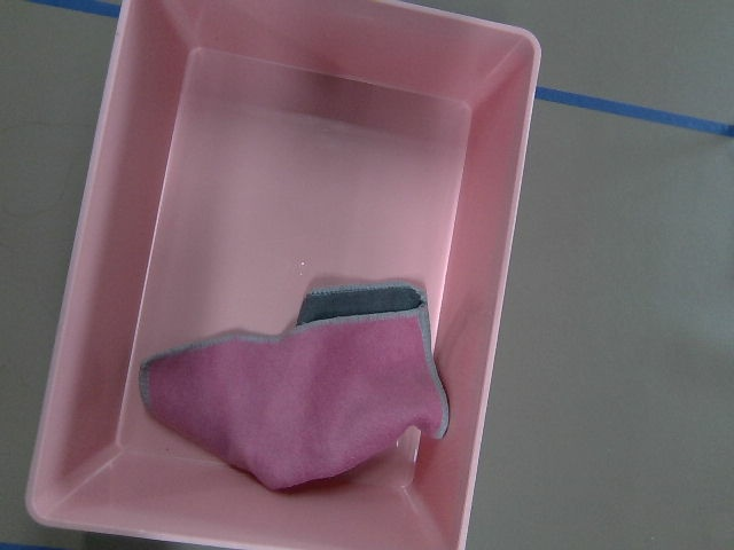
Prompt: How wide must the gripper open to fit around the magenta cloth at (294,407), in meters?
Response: Roughly 0.102 m

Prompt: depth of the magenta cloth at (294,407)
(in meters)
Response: Roughly 0.366 m

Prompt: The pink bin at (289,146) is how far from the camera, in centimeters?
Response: Roughly 40.6 cm

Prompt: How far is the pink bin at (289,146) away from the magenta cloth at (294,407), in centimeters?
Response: Roughly 19.4 cm

